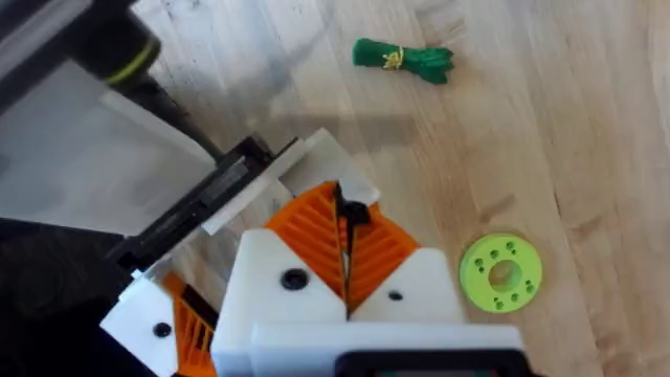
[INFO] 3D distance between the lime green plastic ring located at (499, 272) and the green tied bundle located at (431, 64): 243 mm.
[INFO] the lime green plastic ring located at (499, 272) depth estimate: 431 mm.
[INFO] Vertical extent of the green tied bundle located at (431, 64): 31 mm.
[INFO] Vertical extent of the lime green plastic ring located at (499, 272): 20 mm.
